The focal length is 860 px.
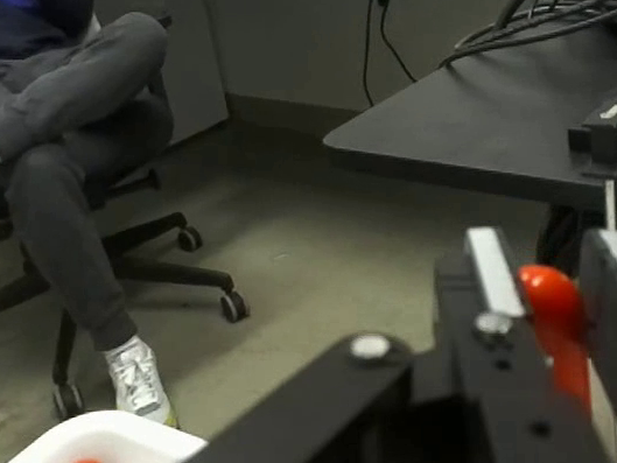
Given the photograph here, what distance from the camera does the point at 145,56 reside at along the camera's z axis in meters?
1.55

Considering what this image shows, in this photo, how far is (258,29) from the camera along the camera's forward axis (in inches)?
110.65

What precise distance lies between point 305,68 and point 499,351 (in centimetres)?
268.7

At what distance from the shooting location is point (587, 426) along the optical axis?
0.318ft

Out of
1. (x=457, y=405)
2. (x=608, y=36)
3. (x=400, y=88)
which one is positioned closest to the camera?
(x=457, y=405)

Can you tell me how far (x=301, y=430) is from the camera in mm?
105

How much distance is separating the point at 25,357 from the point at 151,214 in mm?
688

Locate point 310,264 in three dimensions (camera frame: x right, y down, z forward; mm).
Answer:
(8, 78, 2087)

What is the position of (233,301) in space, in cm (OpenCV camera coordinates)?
(-16.0, 15.1, 189.7)

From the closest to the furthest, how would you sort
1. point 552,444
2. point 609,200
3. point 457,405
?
point 552,444 → point 457,405 → point 609,200

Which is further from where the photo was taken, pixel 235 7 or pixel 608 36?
pixel 235 7

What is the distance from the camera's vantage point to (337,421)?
107 mm

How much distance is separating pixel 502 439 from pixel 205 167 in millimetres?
2739

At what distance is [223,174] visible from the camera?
8.894 ft

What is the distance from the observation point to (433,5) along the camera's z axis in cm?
231.8

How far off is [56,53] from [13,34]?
0.09 meters

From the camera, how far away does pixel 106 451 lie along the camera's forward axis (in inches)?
16.80

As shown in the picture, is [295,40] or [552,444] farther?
[295,40]

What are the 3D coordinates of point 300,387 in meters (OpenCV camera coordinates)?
(-0.001, 0.020, 0.114)

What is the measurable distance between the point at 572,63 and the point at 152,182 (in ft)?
4.50

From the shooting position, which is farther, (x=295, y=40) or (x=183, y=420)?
(x=295, y=40)

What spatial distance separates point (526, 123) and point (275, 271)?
1590 mm

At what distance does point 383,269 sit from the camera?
2.00 metres
